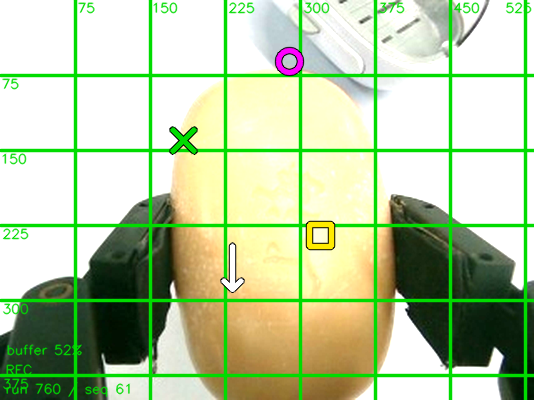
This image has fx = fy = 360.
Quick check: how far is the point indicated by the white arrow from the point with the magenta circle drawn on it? 19.1 cm
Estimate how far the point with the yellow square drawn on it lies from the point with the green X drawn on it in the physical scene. 4.2 cm
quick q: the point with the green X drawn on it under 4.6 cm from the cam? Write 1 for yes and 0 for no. 0
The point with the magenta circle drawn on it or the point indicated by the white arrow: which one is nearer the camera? the point indicated by the white arrow
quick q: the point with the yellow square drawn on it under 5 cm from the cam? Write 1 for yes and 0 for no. 0
